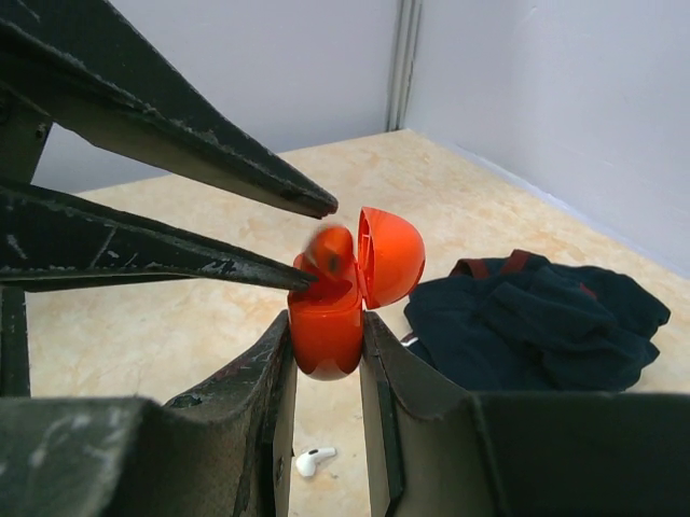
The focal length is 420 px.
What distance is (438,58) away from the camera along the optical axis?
80.6 cm

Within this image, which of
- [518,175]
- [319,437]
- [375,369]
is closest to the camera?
[375,369]

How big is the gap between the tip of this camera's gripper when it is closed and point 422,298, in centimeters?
28.1

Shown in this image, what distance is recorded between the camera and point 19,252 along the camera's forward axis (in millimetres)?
64

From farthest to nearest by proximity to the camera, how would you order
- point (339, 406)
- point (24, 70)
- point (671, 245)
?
1. point (671, 245)
2. point (339, 406)
3. point (24, 70)

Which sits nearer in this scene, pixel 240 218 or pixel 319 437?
pixel 319 437

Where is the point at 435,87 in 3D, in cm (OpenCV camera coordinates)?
(17.9, -34.7, 83.7)

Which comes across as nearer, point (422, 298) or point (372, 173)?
point (422, 298)

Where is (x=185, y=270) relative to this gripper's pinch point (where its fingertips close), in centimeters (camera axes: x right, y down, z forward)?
(-2.8, -1.8, -6.4)

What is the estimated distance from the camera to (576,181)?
0.645m

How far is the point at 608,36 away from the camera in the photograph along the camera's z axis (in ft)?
1.795

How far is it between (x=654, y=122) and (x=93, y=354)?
699 mm

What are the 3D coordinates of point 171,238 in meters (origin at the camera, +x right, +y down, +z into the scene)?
(-0.033, -0.005, 0.082)

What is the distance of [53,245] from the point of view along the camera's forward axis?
0.067 meters

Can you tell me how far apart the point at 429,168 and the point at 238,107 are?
359 millimetres

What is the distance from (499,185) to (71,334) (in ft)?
2.109

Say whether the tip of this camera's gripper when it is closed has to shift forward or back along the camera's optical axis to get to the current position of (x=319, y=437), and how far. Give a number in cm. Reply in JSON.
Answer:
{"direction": "forward", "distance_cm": 19.1}

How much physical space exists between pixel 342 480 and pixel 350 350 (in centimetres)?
24.3

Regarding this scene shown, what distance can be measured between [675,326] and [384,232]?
0.508m

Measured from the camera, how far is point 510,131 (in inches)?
28.40

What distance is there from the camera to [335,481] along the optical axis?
1.027 ft

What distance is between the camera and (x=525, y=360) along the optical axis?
368 mm

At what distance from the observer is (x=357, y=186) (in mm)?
682

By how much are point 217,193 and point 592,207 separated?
1.869ft

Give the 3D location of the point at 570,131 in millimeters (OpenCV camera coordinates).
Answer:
(340, -196, 630)

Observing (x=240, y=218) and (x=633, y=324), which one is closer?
(x=633, y=324)

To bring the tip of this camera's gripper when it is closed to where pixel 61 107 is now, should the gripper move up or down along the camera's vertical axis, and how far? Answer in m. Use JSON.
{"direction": "up", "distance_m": 0.050}
